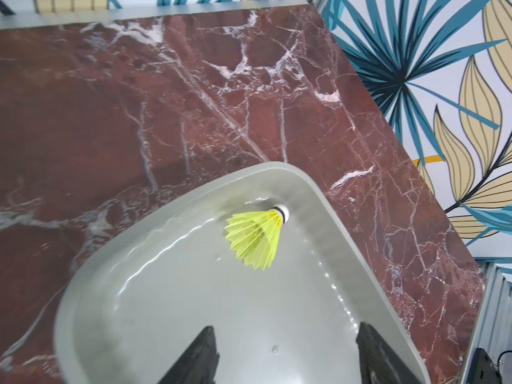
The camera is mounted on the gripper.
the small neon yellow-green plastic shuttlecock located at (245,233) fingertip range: 186 mm
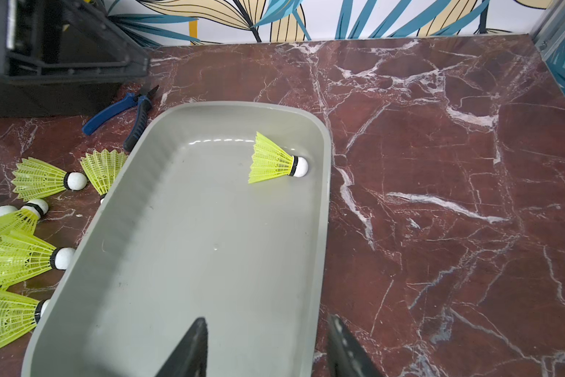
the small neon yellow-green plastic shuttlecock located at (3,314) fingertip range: 359 mm
